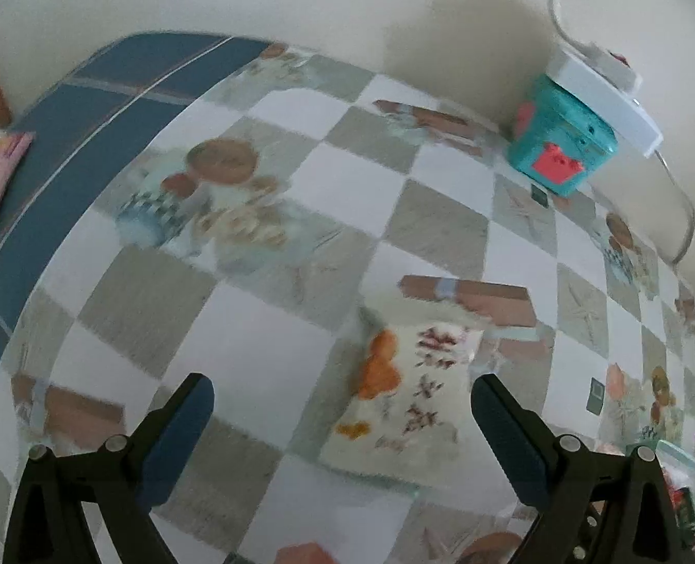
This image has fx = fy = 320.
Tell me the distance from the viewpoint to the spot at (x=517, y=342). Maybe 170 millimeters.
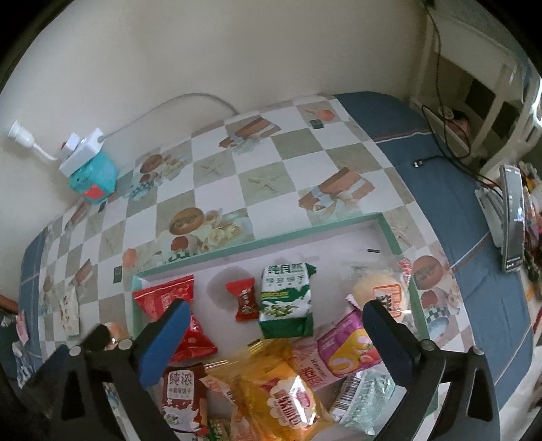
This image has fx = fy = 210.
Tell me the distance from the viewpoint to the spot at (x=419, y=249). Maybe 208 millimeters.
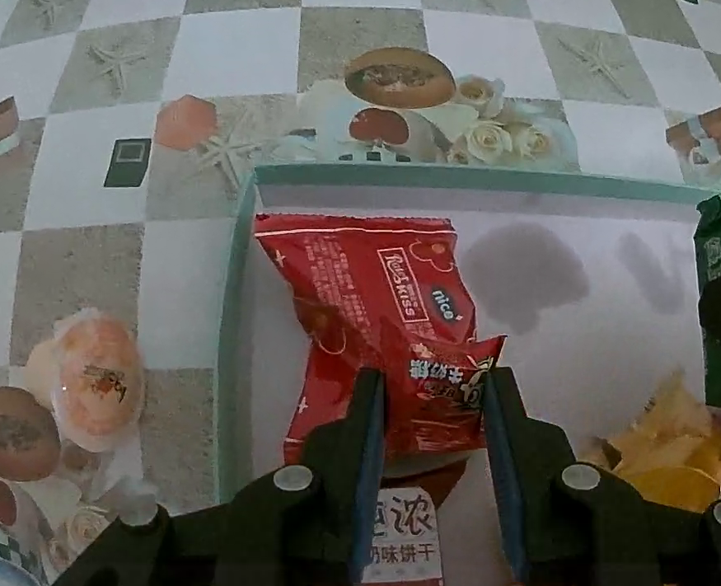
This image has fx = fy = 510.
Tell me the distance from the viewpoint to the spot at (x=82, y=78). Maybe 221 millimeters.
